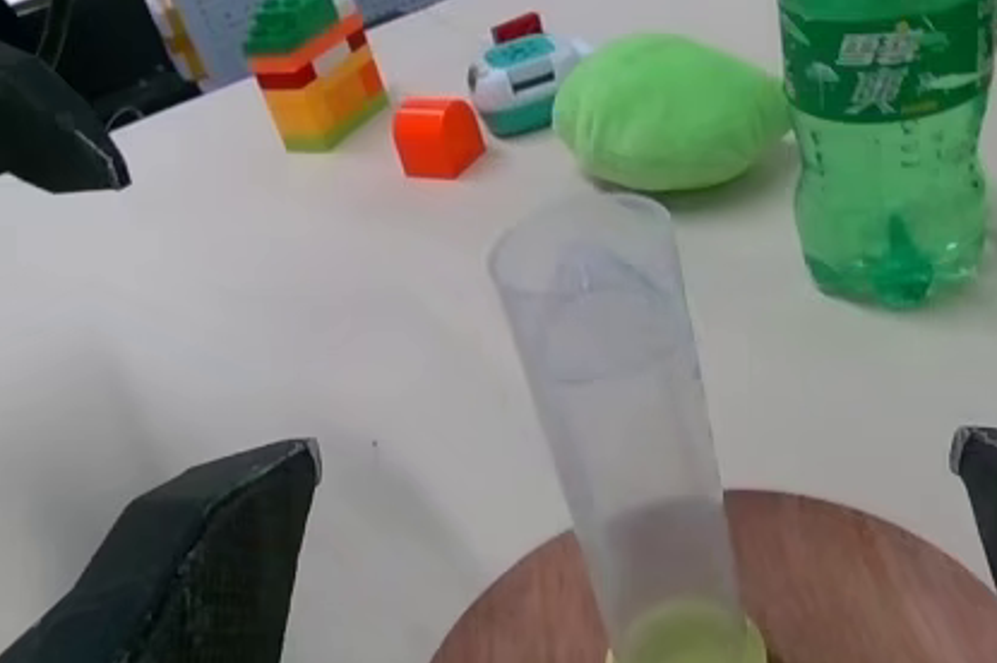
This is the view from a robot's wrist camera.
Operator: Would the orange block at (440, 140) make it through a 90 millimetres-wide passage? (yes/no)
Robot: Yes
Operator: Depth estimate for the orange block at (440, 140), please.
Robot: 49.9 centimetres
